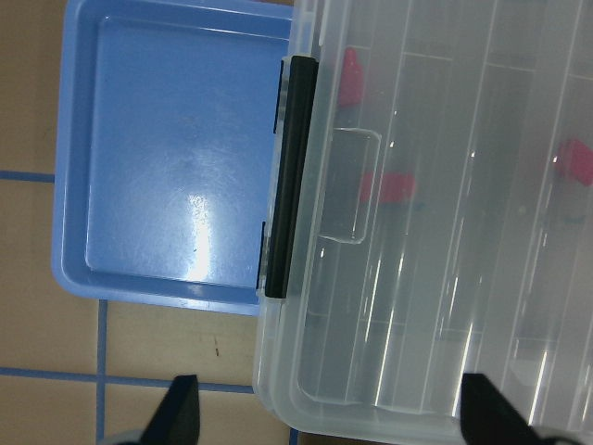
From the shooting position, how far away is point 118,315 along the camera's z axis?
1.656 feet

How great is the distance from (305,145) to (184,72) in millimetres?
231

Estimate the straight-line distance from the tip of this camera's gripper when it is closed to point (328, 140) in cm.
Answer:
20.1

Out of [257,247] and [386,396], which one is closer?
[386,396]

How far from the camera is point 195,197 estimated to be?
0.489 meters

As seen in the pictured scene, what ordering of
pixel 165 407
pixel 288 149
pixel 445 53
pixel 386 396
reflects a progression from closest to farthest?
pixel 165 407 → pixel 288 149 → pixel 445 53 → pixel 386 396

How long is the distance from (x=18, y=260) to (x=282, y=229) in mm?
362

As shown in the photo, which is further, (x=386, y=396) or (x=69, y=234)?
(x=69, y=234)

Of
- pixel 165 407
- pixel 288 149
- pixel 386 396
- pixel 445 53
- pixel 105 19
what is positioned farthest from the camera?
pixel 105 19

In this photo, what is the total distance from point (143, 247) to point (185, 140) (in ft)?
0.437

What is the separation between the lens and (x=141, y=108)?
0.476m

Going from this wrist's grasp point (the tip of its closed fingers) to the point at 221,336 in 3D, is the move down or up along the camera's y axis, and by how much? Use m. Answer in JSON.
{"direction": "down", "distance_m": 0.078}

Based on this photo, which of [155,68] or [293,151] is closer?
[293,151]

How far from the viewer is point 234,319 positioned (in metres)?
0.507

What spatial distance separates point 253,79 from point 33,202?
28.7 cm

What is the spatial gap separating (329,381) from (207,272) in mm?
212

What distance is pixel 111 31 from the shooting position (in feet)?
1.530

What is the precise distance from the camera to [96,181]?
0.485 metres

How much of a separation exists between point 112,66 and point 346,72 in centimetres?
29.0

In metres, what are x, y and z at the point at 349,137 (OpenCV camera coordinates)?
(0.038, -0.064, 0.327)

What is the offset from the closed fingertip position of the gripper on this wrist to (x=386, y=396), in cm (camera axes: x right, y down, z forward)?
(6.0, 8.6, 19.5)

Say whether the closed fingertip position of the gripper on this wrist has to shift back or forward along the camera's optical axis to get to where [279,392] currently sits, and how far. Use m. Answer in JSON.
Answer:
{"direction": "forward", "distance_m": 0.175}

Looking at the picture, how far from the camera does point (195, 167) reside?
0.485 meters

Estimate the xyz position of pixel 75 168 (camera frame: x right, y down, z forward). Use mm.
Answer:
(-245, -59, 467)

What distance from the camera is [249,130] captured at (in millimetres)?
481

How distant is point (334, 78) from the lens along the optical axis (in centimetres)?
31.6

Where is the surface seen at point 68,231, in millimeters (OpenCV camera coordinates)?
(-256, 10, 472)
